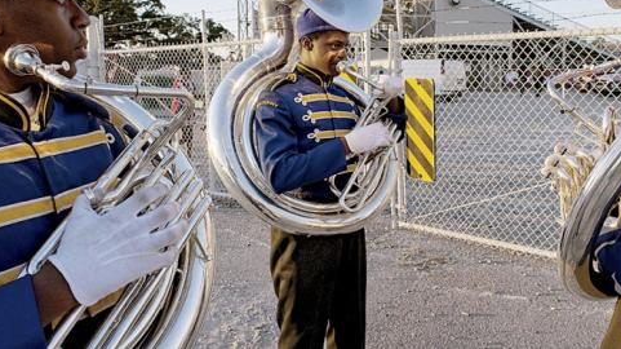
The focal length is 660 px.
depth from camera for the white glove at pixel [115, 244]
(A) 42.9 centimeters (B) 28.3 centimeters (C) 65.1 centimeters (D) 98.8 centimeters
D
